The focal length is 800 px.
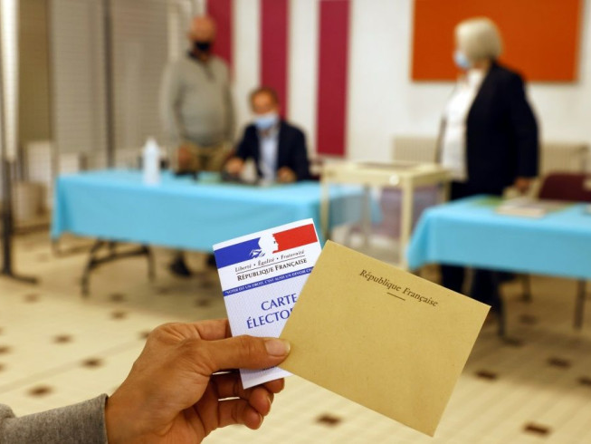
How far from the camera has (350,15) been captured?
7590 millimetres

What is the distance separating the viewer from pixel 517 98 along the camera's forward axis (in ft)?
16.1

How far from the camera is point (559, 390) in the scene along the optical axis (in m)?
3.94

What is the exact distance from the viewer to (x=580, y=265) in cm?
372

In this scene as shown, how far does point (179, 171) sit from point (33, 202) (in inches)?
130

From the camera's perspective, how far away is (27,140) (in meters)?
8.01

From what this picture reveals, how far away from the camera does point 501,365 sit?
14.0ft

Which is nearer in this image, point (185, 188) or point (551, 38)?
point (185, 188)

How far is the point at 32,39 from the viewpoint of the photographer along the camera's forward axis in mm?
7795

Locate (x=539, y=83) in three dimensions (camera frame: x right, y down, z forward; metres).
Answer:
(2.05, -1.16, 6.70)

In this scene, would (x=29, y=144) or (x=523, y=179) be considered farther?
(x=29, y=144)

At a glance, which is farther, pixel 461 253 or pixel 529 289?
pixel 529 289

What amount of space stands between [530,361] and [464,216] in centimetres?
94

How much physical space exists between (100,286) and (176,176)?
1.06 metres

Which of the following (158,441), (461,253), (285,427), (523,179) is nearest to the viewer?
(158,441)

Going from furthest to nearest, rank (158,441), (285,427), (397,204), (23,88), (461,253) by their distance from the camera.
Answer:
(23,88), (397,204), (461,253), (285,427), (158,441)

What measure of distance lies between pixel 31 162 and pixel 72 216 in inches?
136

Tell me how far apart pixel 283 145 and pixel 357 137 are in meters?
2.35

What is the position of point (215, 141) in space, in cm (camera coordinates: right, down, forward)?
(-66, -66, 659)

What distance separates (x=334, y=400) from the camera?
378 centimetres

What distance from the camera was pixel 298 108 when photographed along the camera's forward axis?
807 centimetres

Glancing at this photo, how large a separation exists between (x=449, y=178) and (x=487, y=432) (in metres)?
2.14

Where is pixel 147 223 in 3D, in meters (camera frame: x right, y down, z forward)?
(-0.93, 0.01, 5.04)
